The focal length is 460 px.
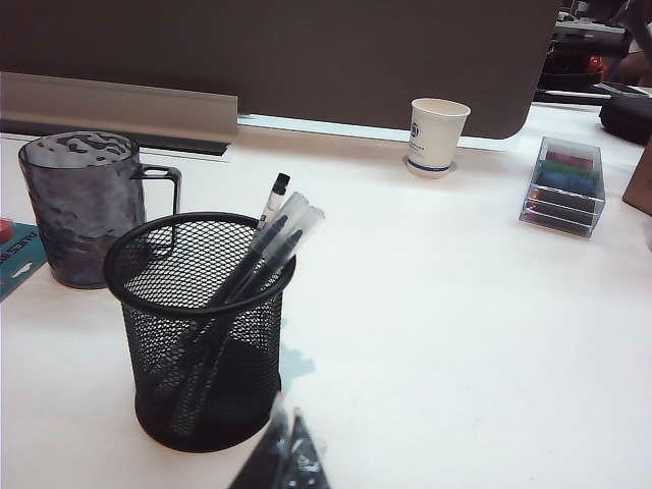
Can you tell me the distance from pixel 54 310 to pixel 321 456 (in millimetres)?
216

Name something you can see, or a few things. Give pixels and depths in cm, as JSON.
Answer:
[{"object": "pens", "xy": [256, 260], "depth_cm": 23.6}, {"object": "pen container", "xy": [200, 327], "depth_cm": 20.1}]

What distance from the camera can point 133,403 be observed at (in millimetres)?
267

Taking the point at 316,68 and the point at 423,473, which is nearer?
the point at 423,473

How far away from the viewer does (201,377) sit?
22.2 cm

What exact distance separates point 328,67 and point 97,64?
33.3 centimetres

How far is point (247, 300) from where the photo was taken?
20.3 centimetres

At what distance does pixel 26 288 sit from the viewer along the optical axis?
0.34 metres

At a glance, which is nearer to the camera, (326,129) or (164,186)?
(164,186)

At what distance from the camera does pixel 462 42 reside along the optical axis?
629mm

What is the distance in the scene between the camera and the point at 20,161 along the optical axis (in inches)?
12.01

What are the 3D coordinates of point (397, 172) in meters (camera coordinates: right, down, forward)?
(0.087, -0.093, 0.610)

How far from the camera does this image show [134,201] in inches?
13.44

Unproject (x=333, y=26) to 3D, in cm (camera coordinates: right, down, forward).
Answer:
(0.2, -29.1, 62.7)

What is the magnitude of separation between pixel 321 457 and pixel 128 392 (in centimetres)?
11.9

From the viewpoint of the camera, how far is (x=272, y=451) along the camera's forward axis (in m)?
0.08

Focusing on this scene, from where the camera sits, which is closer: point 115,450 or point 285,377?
point 115,450

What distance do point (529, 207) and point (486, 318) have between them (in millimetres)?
202
